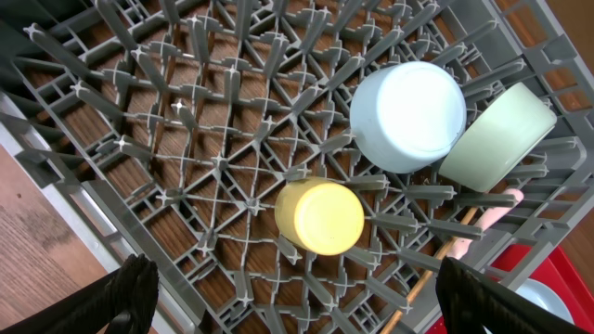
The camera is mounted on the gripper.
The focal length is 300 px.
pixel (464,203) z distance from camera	36.3 cm
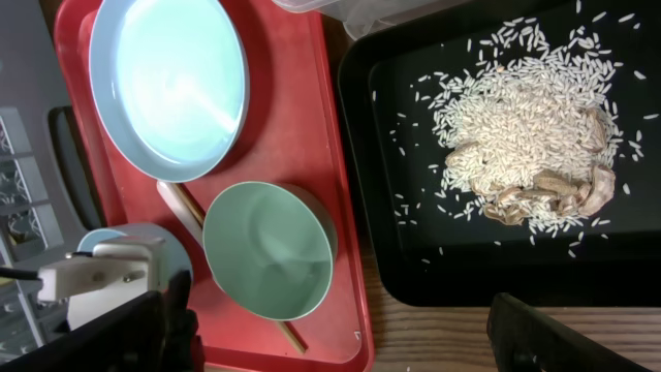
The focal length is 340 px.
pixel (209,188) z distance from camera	33.4 cm
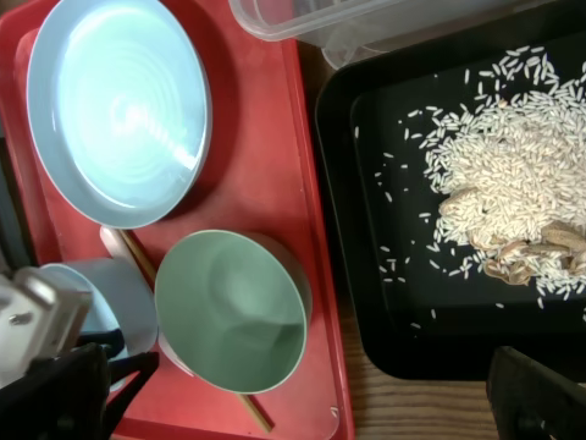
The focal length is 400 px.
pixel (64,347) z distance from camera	24.6 cm
